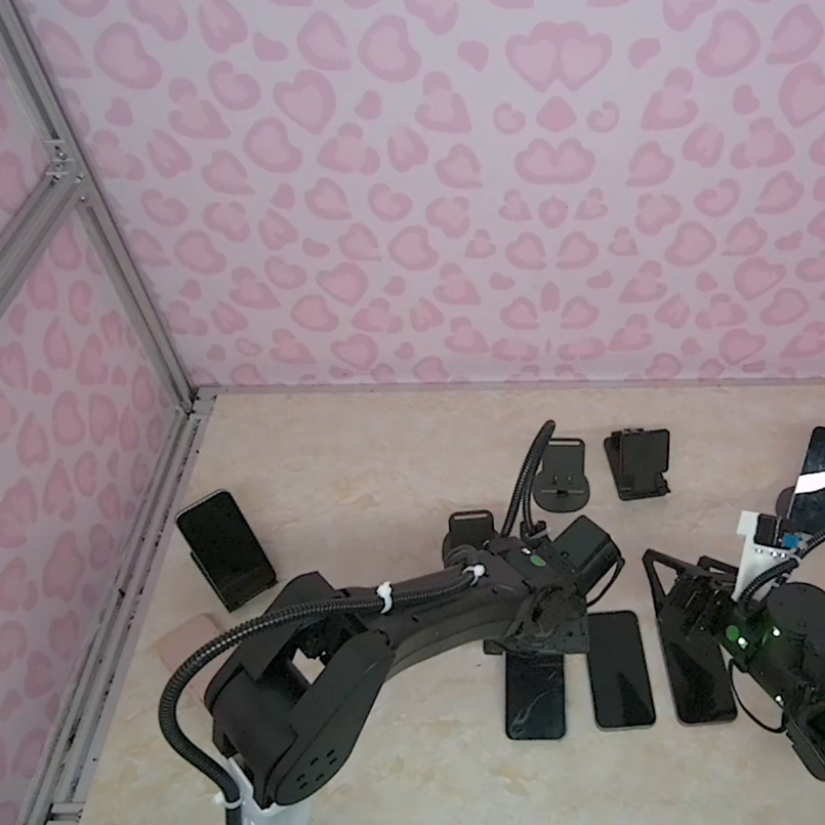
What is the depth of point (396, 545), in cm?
104.0
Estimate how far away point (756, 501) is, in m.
1.094
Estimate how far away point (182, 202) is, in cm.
101.1
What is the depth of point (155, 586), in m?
1.012
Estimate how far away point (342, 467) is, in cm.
112.9
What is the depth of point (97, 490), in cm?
103.2
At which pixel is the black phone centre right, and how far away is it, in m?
(619, 664), 0.929 m
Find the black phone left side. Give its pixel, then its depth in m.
(223, 550), 0.923 m
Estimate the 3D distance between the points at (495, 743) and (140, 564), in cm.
54.9
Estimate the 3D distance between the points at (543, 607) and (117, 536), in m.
0.724
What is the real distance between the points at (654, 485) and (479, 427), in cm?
28.1
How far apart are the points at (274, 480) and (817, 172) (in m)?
0.852
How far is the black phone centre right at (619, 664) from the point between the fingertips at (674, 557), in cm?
16.6
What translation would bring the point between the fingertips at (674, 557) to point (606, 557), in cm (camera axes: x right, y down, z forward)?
-8.8, -1.3, -9.5
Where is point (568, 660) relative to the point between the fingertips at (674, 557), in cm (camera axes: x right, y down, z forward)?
-11.4, 13.3, 6.3
